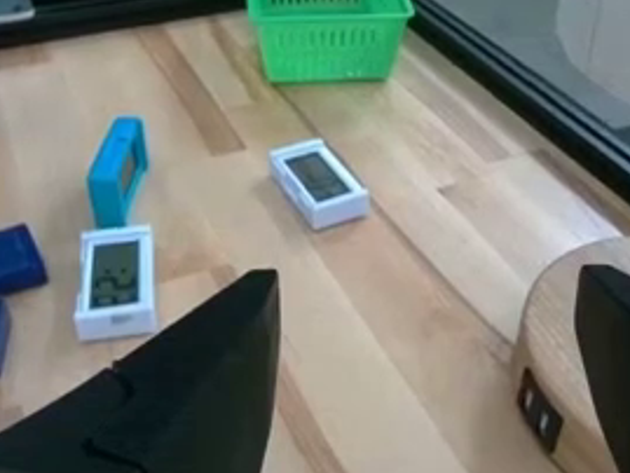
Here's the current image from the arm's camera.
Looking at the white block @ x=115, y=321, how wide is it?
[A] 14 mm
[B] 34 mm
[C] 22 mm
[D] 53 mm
B
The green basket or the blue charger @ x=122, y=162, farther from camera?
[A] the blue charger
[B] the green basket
B
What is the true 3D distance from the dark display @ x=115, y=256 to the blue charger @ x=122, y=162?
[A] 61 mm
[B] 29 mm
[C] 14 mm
A
